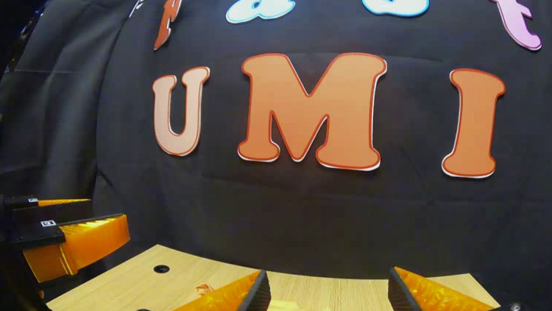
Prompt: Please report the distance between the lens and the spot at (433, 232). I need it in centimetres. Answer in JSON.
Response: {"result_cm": 49.2}

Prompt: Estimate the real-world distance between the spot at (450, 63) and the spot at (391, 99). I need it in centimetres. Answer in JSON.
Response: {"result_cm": 20.8}

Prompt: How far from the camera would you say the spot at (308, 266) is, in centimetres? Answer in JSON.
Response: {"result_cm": 61.6}

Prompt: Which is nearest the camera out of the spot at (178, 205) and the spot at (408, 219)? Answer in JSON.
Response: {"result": "spot at (408, 219)"}

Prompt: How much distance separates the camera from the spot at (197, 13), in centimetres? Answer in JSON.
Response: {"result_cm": 67.5}

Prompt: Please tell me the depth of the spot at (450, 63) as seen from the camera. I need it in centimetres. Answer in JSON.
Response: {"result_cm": 44.0}

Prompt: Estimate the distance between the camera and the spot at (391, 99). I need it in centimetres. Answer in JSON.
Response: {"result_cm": 49.9}

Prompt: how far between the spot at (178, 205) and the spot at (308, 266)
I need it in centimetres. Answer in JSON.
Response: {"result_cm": 47.3}

